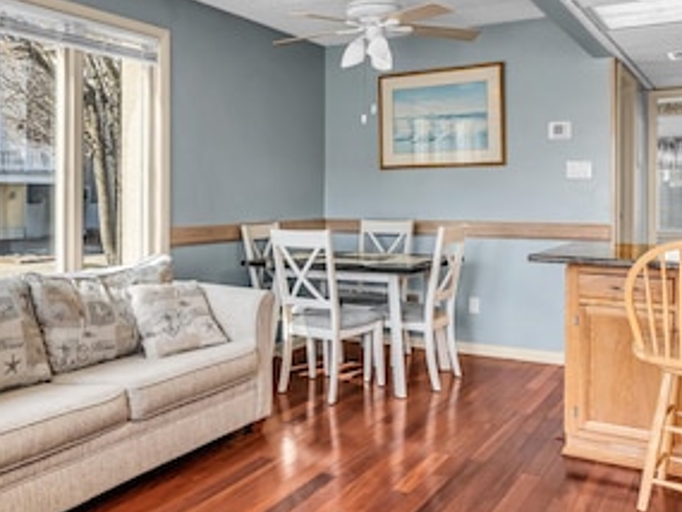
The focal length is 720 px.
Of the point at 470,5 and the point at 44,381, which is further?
the point at 470,5

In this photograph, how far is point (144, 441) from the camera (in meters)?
2.89

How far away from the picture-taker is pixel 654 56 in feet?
15.2

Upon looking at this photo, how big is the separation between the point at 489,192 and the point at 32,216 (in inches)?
124

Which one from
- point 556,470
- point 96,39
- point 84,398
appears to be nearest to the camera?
point 84,398

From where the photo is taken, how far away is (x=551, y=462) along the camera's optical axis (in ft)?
10.7

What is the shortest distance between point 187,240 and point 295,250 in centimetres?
69

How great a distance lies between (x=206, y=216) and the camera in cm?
465

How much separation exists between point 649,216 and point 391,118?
2590 millimetres

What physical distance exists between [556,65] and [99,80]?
3.06 metres

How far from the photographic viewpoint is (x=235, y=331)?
140 inches

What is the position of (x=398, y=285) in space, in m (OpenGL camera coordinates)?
(0.33, -0.16, -4.26)

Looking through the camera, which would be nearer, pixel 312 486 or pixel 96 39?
pixel 312 486

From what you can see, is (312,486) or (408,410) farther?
(408,410)

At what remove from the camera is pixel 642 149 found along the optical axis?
627 centimetres

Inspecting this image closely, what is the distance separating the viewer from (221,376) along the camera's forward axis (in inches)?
128

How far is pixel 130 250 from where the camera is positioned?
4240mm

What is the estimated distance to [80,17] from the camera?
3.62 metres

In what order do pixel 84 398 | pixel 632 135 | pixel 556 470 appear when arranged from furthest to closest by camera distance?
pixel 632 135
pixel 556 470
pixel 84 398

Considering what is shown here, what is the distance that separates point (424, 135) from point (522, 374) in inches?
75.0

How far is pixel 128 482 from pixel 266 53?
3266 mm

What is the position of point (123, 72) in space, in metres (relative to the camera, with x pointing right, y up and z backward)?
(-1.29, 1.09, -4.08)

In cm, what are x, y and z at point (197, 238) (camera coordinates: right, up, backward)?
(-92, 13, -455)
